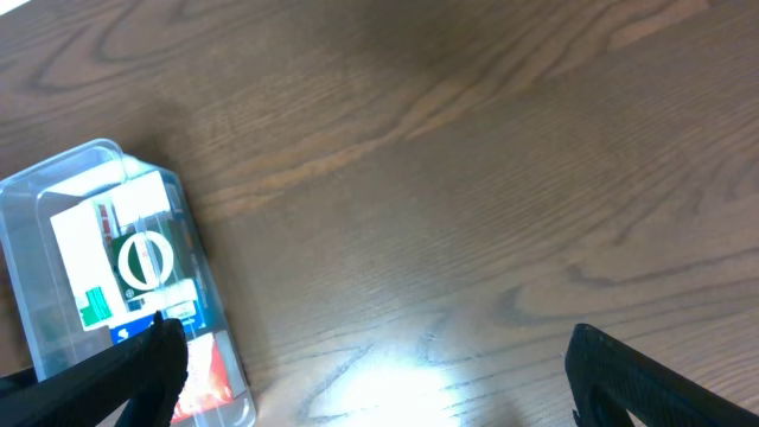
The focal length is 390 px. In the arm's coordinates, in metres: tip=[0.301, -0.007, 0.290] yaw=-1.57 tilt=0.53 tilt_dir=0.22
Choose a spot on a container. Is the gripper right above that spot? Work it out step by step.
Container: at (107, 260)
Where the gripper would land: (414, 272)
Gap right in the picture ≈ -0.299 m
Gap up in the picture ≈ 0.009 m
Picture right, in the arm's axes = (cos(yaw), sin(yaw)) = (cos(-1.57), sin(-1.57)) = (0.001, -1.000)
Picture up, in the arm's axes = (-sin(yaw), cos(yaw)) = (1.000, 0.001)
Move = gap right × picture right + gap up × picture up = -0.299 × (0.001, -1.000) + 0.009 × (1.000, 0.001) = (0.009, 0.299) m
Target = tip + move = (0.301, -0.007) + (0.009, 0.299) = (0.310, 0.292) m
Length of the move = √(0.009² + 0.299²) = 0.299 m
Lined up (within 0.02 m)? 0.299 ≥ 0.02, so no
